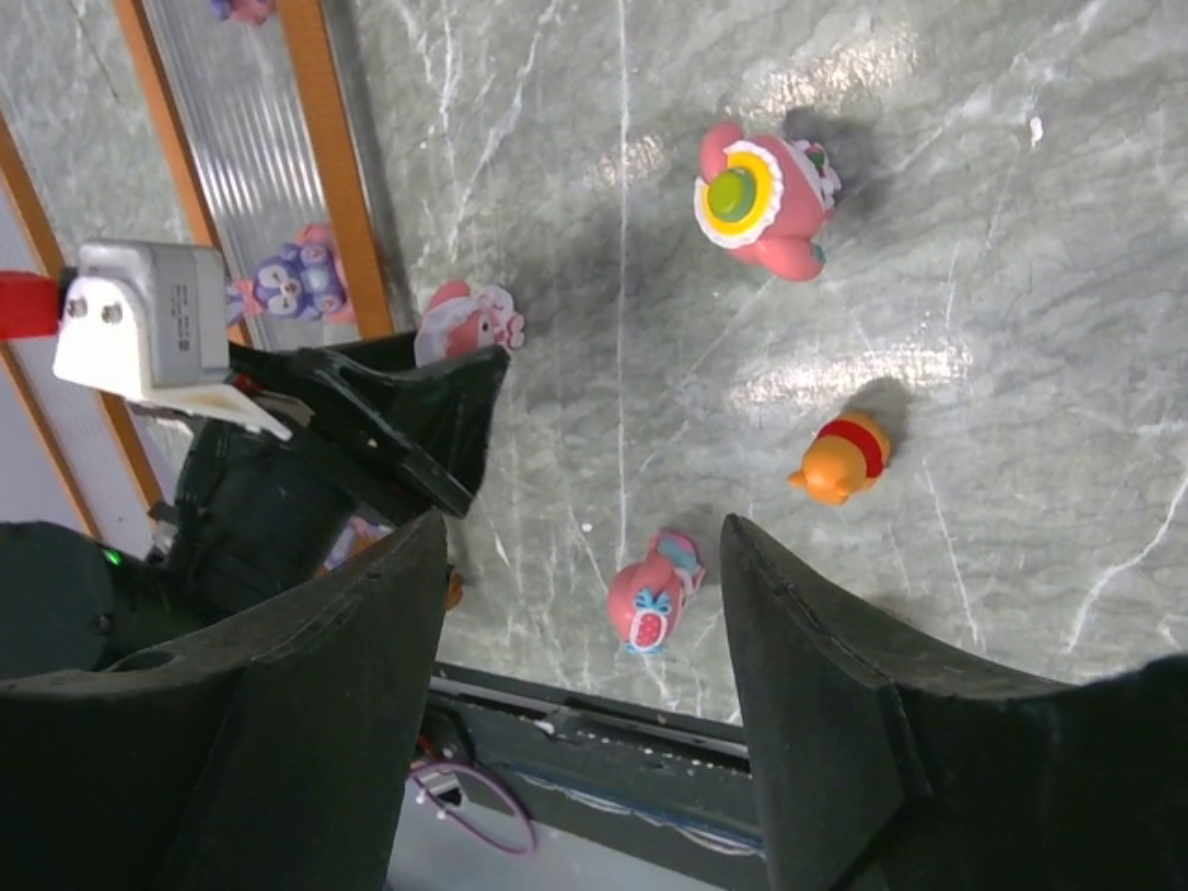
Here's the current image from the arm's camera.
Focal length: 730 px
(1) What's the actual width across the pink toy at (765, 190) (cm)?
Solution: 4.6cm
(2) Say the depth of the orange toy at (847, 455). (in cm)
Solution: 27.4cm
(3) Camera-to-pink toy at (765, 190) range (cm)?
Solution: 22.9cm
